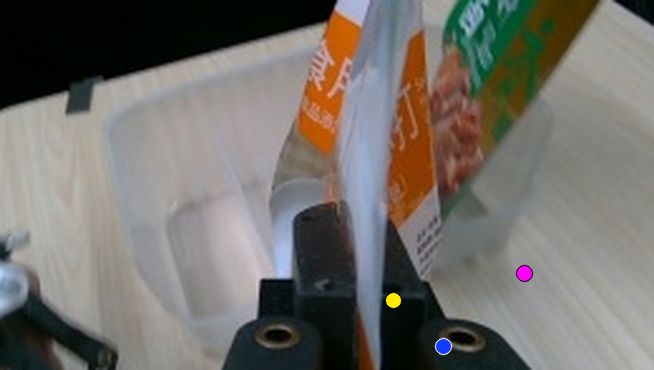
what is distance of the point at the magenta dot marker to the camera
About 347 millimetres

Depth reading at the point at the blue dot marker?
About 71 millimetres

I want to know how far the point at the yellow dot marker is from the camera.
About 77 millimetres

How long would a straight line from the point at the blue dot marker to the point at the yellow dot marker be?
About 10 millimetres

